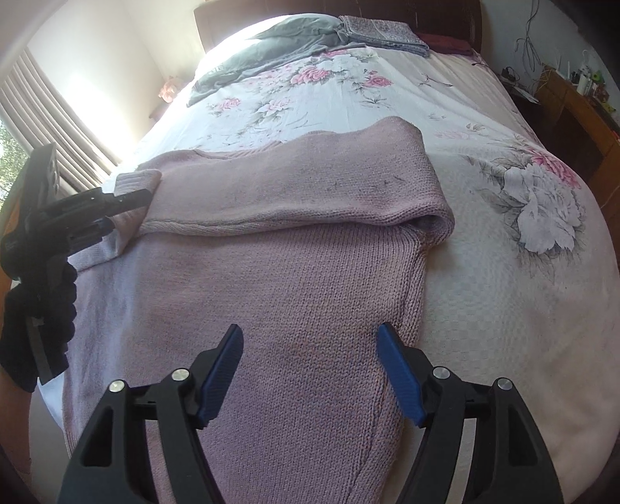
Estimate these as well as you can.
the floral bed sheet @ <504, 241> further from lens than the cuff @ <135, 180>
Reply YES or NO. NO
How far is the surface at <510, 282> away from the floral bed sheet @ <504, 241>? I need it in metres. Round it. around 0.05 meters
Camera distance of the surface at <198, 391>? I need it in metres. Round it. around 0.07 meters
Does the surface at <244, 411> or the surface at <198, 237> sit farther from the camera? the surface at <198, 237>
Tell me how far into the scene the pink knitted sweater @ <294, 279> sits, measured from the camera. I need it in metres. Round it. around 0.15 meters
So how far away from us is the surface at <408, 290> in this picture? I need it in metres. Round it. around 0.12 meters
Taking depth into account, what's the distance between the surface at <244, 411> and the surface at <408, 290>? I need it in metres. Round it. around 0.12 meters
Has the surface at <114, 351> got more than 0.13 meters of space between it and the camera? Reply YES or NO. YES
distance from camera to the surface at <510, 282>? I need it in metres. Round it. around 0.13 meters
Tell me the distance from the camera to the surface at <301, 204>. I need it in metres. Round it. around 0.17 meters
